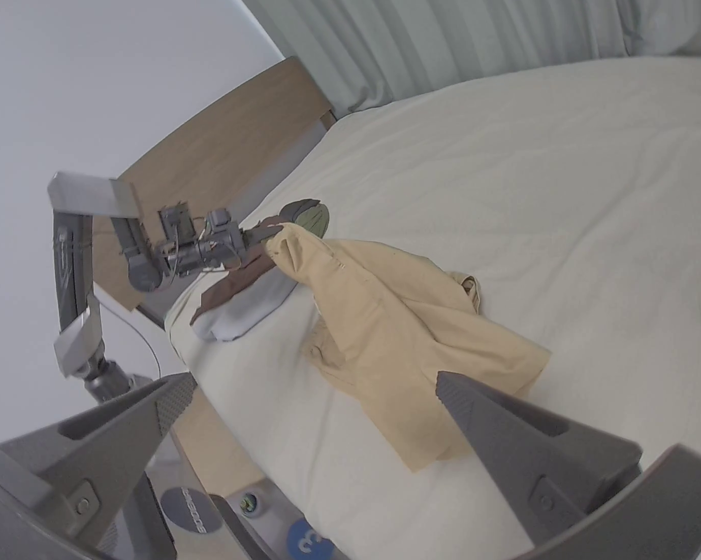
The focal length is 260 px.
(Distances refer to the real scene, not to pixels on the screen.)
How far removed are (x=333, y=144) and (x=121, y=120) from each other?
3.195 feet

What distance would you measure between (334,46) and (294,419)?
5.000ft

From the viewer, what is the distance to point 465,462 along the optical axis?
0.864 ft

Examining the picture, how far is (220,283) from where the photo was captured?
70.4 centimetres

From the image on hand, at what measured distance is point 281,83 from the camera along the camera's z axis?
1.12 m

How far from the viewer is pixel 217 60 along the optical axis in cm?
92.7

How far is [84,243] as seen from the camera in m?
0.28

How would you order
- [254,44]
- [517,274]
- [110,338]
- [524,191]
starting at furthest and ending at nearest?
[254,44]
[110,338]
[524,191]
[517,274]

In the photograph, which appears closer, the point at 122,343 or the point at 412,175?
the point at 412,175

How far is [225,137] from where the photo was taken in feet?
3.21

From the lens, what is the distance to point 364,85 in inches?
46.19

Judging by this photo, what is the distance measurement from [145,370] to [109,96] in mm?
1195

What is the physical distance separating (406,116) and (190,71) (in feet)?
3.40

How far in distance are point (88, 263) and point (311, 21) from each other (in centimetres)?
143.8

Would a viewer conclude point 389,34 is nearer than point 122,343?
No

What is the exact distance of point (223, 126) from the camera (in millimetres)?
962

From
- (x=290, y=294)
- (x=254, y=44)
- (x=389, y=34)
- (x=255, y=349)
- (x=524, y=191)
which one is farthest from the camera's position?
(x=254, y=44)

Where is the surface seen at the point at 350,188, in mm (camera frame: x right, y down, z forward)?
(3, -283, 788)

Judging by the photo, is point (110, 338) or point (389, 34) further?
point (389, 34)

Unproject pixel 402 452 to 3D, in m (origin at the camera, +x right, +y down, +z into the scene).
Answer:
(0.061, 0.192, 0.271)

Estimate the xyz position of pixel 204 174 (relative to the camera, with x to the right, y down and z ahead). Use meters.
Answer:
(-0.611, -0.439, 0.946)

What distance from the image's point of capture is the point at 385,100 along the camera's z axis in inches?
48.26

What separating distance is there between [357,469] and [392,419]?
0.330ft
